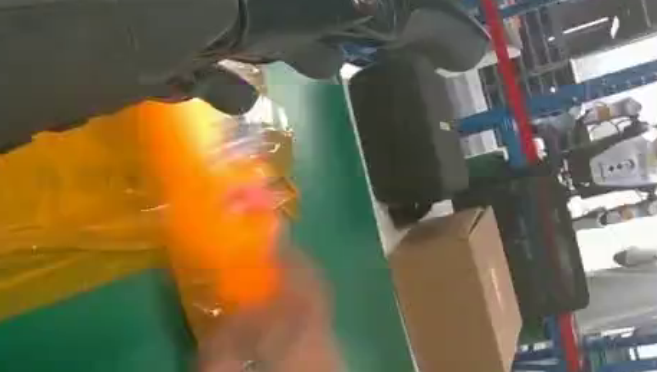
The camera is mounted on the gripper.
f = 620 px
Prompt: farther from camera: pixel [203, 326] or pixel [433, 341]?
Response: Pixel [433, 341] sits farther back.

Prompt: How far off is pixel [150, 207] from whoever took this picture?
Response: Approximately 406 mm.

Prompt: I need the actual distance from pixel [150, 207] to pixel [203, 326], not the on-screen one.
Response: That's roughly 88 mm.

